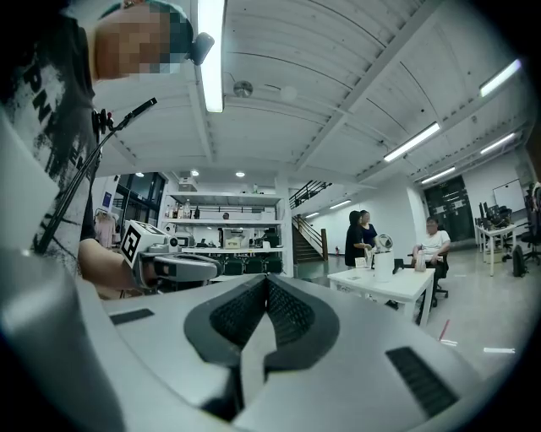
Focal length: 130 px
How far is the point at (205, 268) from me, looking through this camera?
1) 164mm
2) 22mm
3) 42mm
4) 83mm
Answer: 1
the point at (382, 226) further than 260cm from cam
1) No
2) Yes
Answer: 2
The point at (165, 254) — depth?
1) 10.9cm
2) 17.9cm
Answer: 2
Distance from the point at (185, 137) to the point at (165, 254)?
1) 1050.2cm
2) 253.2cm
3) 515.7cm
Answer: 2
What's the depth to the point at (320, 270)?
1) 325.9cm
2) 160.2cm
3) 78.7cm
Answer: 1
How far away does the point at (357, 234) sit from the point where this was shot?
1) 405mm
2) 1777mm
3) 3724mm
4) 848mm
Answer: 2
